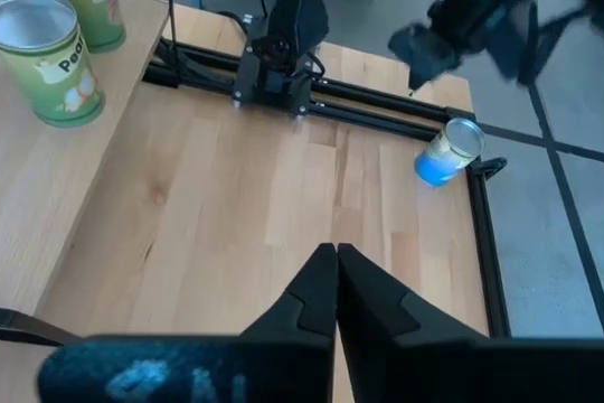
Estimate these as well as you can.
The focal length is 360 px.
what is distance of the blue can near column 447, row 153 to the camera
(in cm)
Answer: 54.4 cm
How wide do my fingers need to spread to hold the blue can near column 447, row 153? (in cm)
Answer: 6.3 cm
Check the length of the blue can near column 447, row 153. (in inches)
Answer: 4.6 in
